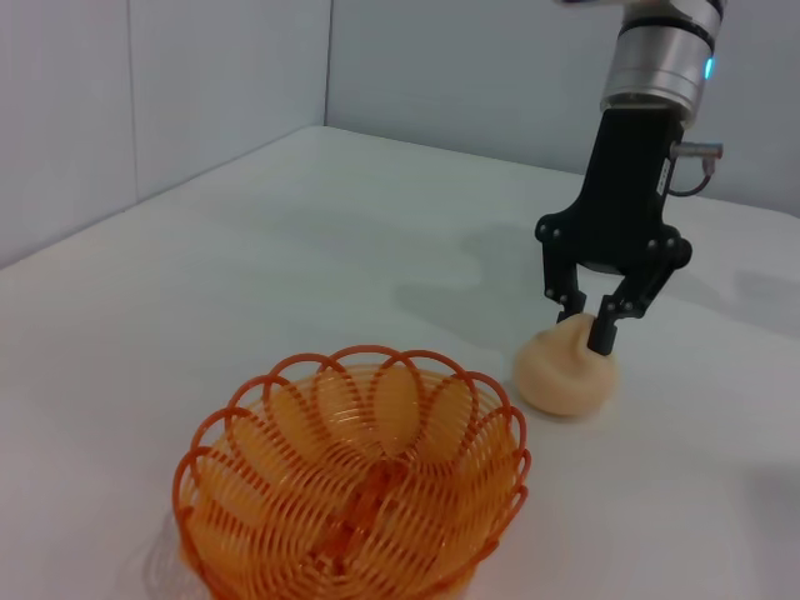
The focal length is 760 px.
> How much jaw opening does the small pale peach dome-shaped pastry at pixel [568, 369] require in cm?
5.3 cm.
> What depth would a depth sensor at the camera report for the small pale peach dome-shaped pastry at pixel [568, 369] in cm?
44.3 cm.
